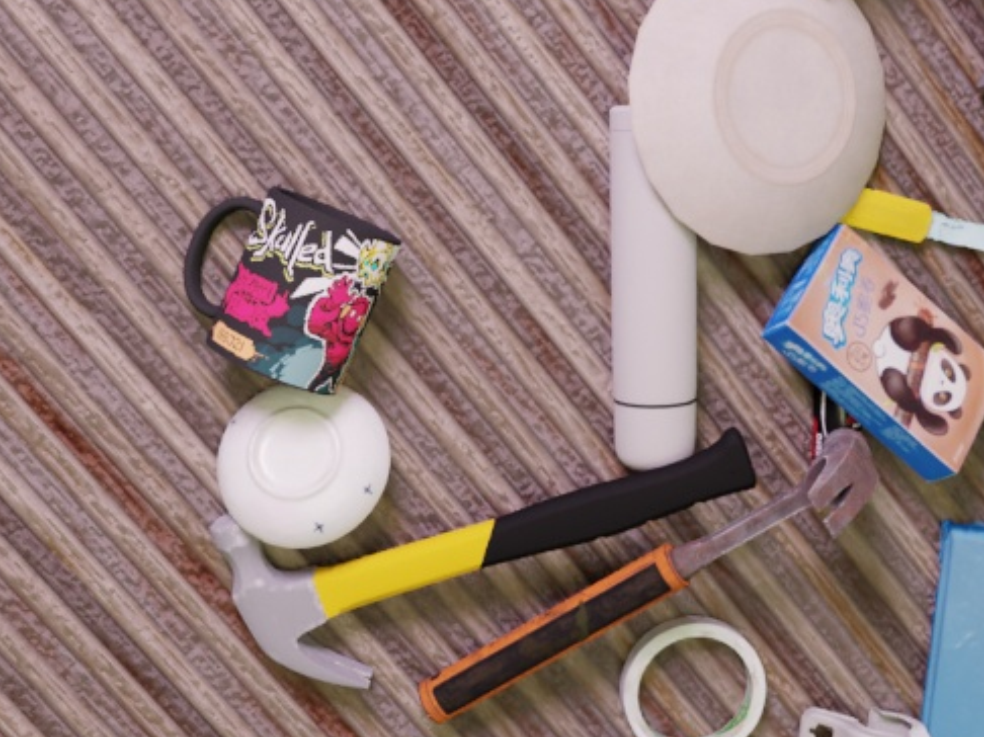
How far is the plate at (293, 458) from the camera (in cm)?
109.9
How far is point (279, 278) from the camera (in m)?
1.046
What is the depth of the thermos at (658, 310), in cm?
114.1
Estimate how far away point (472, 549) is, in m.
1.111
